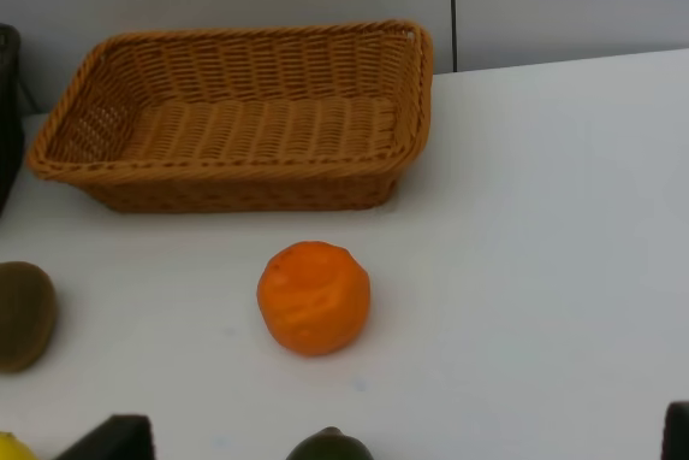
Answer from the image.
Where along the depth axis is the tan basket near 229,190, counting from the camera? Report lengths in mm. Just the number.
534
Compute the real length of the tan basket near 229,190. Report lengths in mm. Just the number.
292
